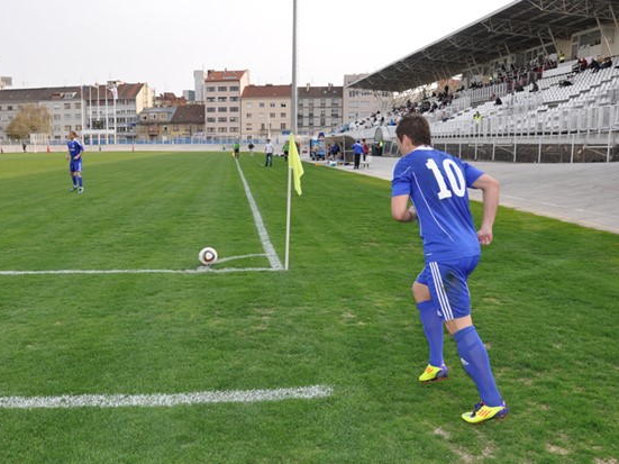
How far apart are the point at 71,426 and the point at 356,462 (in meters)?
1.75

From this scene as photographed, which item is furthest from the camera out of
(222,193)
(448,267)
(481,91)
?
(481,91)

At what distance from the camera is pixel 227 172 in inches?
1202

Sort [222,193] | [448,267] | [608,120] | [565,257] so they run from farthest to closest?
[608,120]
[222,193]
[565,257]
[448,267]

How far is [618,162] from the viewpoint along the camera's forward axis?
72.2 ft

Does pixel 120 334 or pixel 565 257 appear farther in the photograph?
pixel 565 257

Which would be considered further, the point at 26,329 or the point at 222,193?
the point at 222,193

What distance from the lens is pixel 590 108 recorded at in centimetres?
2446

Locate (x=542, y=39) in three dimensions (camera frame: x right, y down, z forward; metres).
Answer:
(19.88, -16.43, 47.22)

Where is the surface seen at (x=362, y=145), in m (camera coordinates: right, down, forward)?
(3.75, -6.15, 39.13)

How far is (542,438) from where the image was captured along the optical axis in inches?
128

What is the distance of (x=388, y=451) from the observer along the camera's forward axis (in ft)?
10.1

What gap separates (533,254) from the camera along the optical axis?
28.3ft

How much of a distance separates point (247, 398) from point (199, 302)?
7.78ft

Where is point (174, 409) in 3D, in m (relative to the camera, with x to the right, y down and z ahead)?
(-0.88, 1.15, 3.56)

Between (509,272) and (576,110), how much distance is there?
21364mm

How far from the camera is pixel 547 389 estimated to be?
3889 mm

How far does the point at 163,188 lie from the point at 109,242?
10.6m

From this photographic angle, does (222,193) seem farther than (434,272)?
Yes

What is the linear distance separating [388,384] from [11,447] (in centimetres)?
241

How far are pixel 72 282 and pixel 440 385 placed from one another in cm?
480

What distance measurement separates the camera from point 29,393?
377cm

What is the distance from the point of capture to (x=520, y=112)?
31754mm
